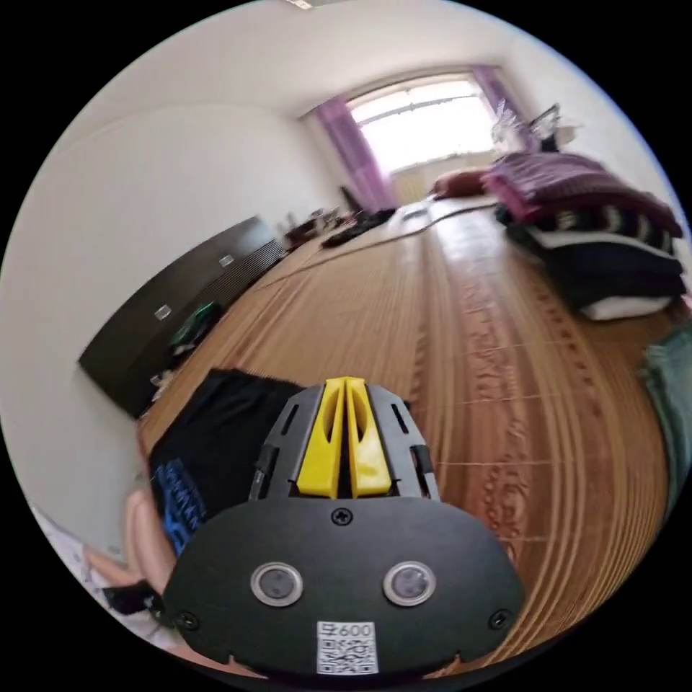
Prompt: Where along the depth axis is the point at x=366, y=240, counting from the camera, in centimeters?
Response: 109.2

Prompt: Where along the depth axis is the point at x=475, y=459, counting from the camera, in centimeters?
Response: 18.9

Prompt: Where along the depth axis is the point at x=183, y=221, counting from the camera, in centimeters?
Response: 152.5

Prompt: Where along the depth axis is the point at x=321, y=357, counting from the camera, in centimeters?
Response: 50.2

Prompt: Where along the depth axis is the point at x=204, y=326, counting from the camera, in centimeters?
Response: 129.6

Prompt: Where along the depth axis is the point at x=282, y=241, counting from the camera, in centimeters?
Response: 272.4

